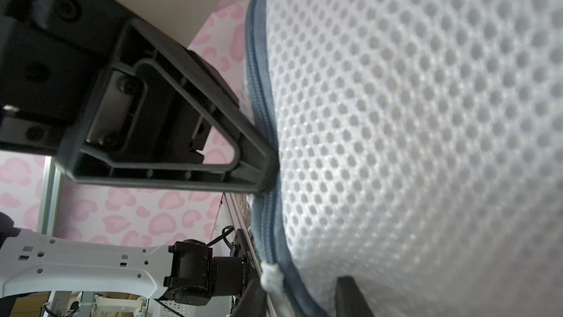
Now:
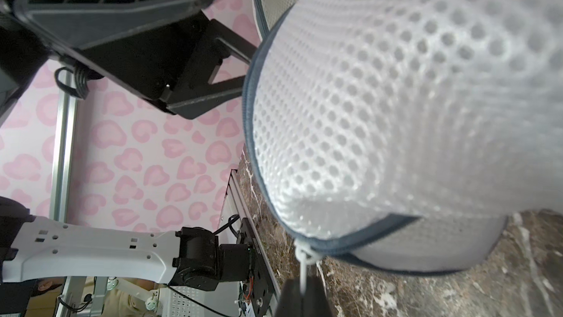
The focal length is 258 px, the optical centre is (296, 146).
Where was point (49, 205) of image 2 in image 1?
[38, 211]
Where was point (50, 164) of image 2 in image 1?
[42, 169]
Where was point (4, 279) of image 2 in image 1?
out of view
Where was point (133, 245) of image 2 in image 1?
[123, 263]
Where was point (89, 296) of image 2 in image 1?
[76, 304]
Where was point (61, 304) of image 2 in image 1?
[47, 312]
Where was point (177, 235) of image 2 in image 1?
[170, 250]
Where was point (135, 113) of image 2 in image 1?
hidden
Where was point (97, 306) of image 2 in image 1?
[84, 315]
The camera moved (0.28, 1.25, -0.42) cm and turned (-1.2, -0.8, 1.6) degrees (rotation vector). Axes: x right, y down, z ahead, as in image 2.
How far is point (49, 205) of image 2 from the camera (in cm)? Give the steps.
Same point in image 1: (38, 211)
Lens distortion: small
Without the rotation = (38, 211) rotated by (1.2, 0.8, -1.6) degrees = (48, 211)
Shift in y = 211 - 205 = 6 px, too small to triangulate
Estimated depth: about 62.9 cm
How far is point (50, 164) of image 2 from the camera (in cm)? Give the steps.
Same point in image 1: (42, 169)
Lens distortion: small
Without the rotation = (42, 169) rotated by (1.2, 0.8, -1.6) degrees = (50, 170)
Shift in y = 170 - 164 = 6 px, too small to triangulate
Estimated depth: about 60.4 cm
